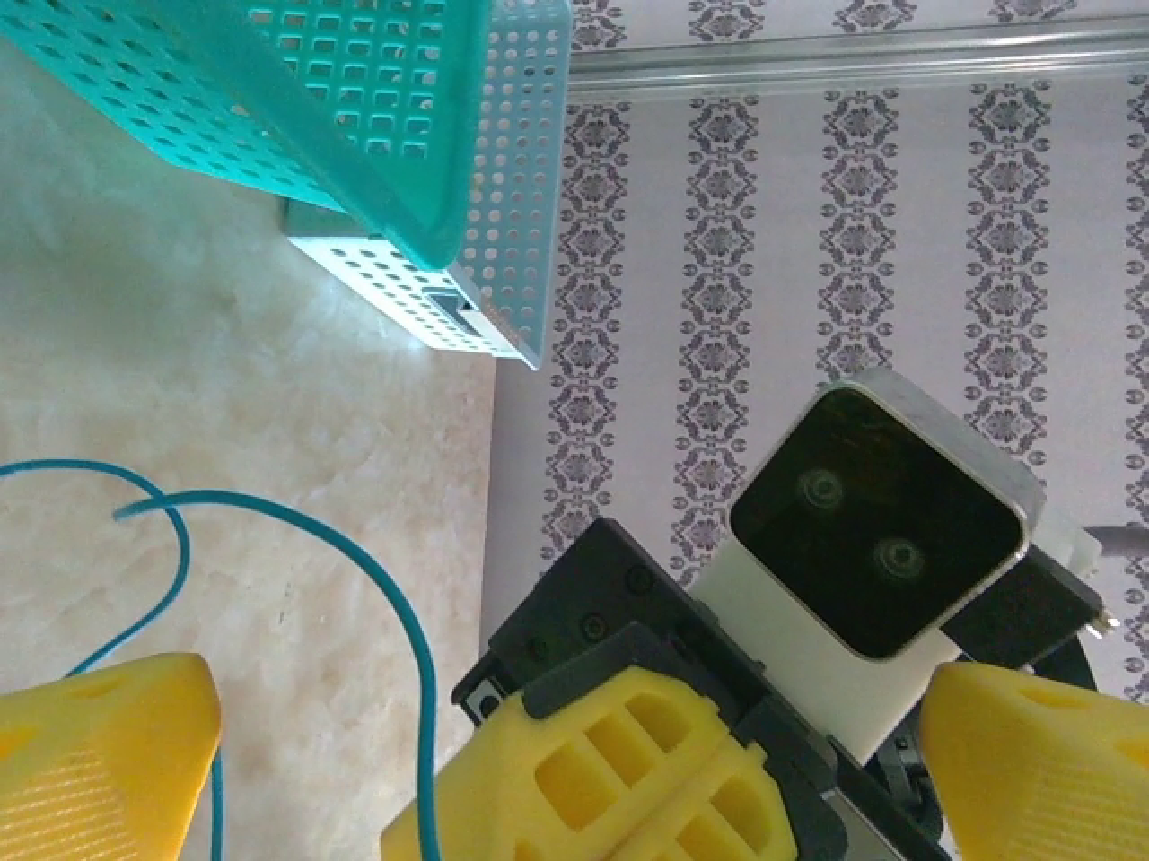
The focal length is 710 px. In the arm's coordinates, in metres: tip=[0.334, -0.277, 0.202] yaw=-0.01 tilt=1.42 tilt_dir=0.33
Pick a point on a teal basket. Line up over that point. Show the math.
Teal basket: at (325, 135)
Going straight down, the gripper lands: left of the image
Error right in the image ≈ 0.084 m
Error up in the image ≈ 0.100 m
Image right, in the arm's axes = (cos(yaw), sin(yaw)) = (cos(-0.01), sin(-0.01)) = (1.000, -0.010)
Image up, in the arm's axes = (-sin(yaw), cos(yaw)) = (0.010, 1.000)
Move = error right · image right + error up · image up = 0.084 · (1.000, -0.010) + 0.100 · (0.010, 1.000) = (0.085, 0.099) m
Target = tip + move = (0.334, -0.277) + (0.085, 0.099) = (0.419, -0.178) m
Length of the move = √(0.085² + 0.099²) = 0.130 m
Lined up before the move (within 0.02 m)? 0.130 ≥ 0.02, so no
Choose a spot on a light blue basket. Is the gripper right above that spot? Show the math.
Light blue basket: at (485, 304)
Going straight down, the gripper lands: left of the image
Error right in the image ≈ 0.278 m
Error up in the image ≈ 0.071 m
Image right, in the arm's axes = (cos(yaw), sin(yaw)) = (cos(-0.01), sin(-0.01)) = (1.000, -0.010)
Image up, in the arm's axes = (-sin(yaw), cos(yaw)) = (0.010, 1.000)
Move = error right · image right + error up · image up = 0.278 · (1.000, -0.010) + 0.071 · (0.010, 1.000) = (0.279, 0.068) m
Target = tip + move = (0.334, -0.277) + (0.279, 0.068) = (0.613, -0.209) m
Length of the move = √(0.279² + 0.068²) = 0.287 m
Lined up (within 0.02 m)? 0.287 ≥ 0.02, so no
